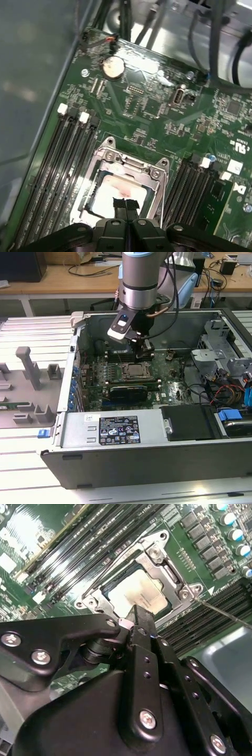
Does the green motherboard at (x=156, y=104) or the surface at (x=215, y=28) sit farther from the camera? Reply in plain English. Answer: That would be the green motherboard at (x=156, y=104).
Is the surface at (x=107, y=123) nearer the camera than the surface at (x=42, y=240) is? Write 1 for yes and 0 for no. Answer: 0
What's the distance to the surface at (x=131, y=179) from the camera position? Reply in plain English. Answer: About 7.7 inches from the camera.
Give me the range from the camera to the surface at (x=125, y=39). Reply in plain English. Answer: Close to 8.4 inches.
